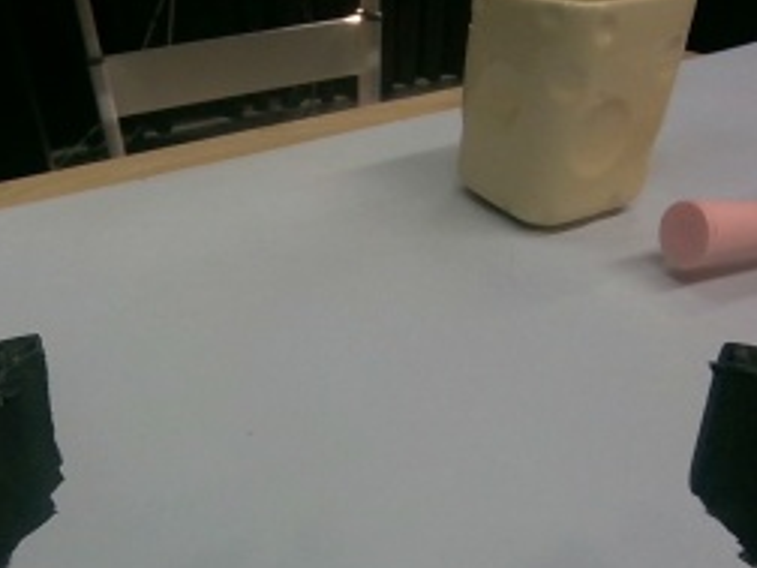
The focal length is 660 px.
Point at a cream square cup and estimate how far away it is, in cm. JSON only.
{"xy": [575, 40], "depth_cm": 28.4}
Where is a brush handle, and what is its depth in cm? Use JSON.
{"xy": [713, 229], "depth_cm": 28.3}
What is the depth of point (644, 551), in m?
0.19
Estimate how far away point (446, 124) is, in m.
0.48
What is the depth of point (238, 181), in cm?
41.1
